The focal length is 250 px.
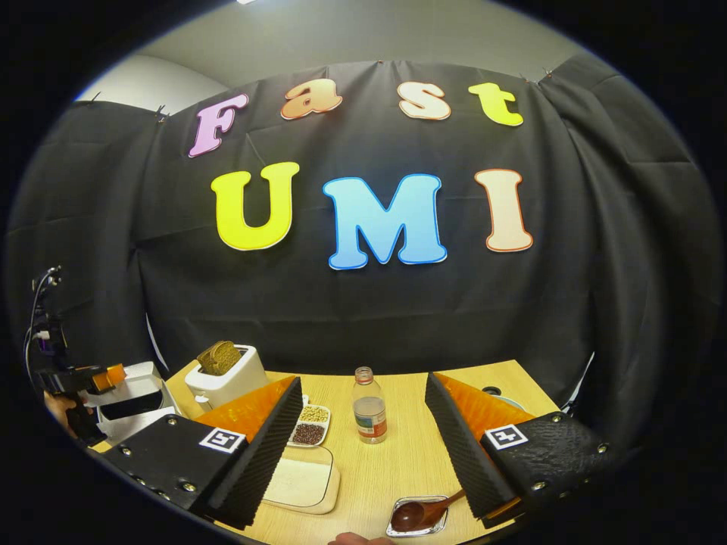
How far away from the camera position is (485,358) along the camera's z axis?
2.514 ft

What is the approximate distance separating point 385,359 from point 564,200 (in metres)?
0.961

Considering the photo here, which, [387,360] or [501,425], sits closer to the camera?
[501,425]

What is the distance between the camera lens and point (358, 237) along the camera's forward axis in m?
0.764

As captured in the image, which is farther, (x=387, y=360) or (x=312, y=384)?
(x=387, y=360)

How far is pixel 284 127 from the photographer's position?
2.457ft

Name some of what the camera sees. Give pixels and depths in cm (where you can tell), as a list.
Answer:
- small metal tray [399,530]
- plate [514,404]
- wooden table [398,462]: 35.3 cm
- rice cooker [129,397]
- bottle [369,416]: 39.1 cm
- white toaster [227,381]: 43.6 cm

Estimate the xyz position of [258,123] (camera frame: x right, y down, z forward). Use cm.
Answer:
(-42.4, -69.2, 74.8)

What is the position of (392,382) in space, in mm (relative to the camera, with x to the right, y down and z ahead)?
(88, 377, 668)

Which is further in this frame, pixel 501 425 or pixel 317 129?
pixel 317 129

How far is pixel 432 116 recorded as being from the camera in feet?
2.357

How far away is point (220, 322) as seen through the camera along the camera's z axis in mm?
817

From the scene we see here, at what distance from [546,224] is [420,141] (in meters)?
0.565

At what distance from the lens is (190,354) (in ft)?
2.668

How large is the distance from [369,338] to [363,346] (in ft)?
0.127

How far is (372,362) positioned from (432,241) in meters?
0.503

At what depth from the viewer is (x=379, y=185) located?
750 mm

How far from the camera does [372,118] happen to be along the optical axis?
0.732 m
